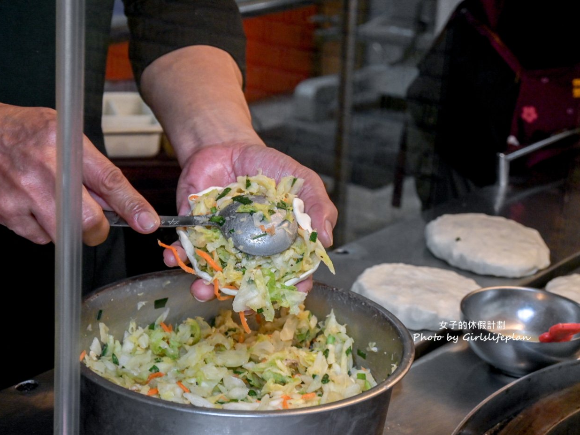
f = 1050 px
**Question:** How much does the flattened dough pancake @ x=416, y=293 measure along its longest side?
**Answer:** 12.8 cm

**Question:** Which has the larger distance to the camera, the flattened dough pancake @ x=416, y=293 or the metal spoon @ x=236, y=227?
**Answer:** the flattened dough pancake

